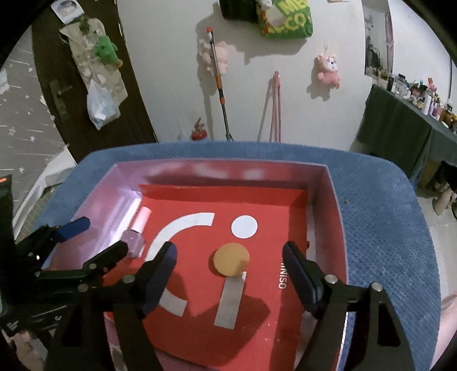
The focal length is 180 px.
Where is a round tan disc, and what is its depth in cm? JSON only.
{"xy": [231, 259], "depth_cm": 17.6}
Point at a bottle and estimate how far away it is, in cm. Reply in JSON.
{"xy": [134, 242], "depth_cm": 20.3}
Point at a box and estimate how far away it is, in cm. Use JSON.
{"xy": [334, 217], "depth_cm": 14.1}
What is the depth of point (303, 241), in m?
0.186
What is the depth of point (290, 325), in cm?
12.9
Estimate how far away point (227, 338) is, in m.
0.132
